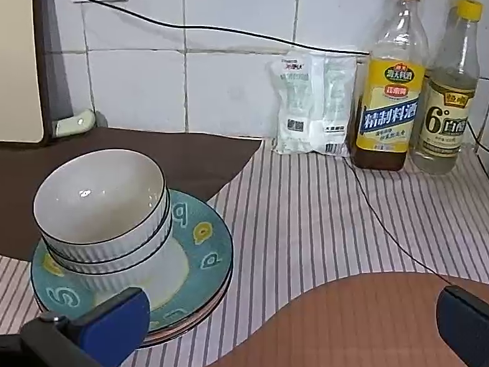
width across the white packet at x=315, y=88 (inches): 3.8
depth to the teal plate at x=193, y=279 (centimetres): 42.8
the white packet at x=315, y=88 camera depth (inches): 24.3
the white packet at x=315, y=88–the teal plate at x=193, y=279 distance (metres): 0.317
